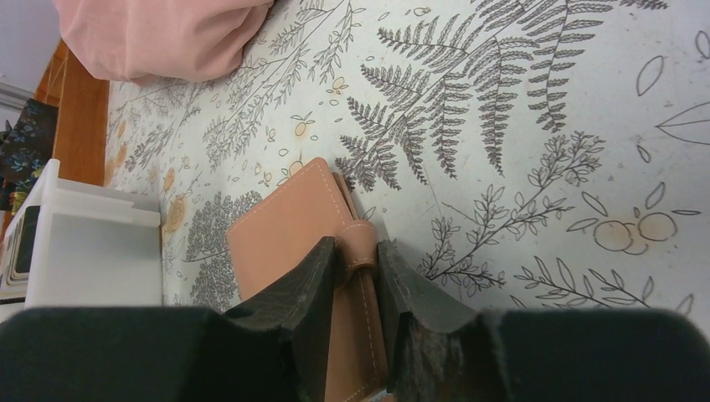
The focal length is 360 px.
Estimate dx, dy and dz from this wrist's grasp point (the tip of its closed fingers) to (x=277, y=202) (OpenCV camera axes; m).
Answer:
(-0.039, -0.020, 0.027)

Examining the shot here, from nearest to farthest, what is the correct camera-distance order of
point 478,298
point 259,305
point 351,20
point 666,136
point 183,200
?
point 259,305
point 666,136
point 478,298
point 351,20
point 183,200

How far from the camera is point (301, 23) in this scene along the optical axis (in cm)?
22.9

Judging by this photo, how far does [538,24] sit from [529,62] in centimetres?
1.5

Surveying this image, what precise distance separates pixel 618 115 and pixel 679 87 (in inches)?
0.61

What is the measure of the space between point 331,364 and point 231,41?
0.726 ft

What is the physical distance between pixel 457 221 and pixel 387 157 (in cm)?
4.6

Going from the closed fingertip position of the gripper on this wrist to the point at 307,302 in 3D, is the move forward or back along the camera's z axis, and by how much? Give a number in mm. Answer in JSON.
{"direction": "back", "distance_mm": 67}

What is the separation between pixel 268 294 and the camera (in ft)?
0.288

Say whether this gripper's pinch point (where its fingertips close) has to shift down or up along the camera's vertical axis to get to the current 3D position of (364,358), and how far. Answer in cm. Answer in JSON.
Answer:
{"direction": "down", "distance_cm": 3.7}

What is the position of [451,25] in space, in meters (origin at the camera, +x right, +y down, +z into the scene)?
(0.041, -0.078, 0.157)

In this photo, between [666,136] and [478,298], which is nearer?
[666,136]

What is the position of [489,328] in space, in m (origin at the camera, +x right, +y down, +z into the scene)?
(0.012, 0.012, 0.034)

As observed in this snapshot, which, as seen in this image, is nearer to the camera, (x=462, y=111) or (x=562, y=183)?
(x=562, y=183)

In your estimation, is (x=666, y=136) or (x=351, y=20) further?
(x=351, y=20)

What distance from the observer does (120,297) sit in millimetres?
247

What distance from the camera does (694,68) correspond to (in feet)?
0.334

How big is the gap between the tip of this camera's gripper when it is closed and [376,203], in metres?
0.025

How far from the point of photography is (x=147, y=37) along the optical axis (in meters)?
0.262

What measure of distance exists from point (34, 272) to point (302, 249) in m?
0.181

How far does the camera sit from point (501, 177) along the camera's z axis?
0.130m

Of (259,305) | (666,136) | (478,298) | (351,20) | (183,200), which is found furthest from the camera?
(183,200)

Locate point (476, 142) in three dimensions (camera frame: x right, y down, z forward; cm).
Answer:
(4.5, -2.4, 13.9)

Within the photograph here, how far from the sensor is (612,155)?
0.361ft

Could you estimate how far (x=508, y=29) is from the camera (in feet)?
0.457

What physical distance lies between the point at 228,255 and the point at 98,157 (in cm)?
32.1

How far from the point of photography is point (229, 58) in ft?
0.838
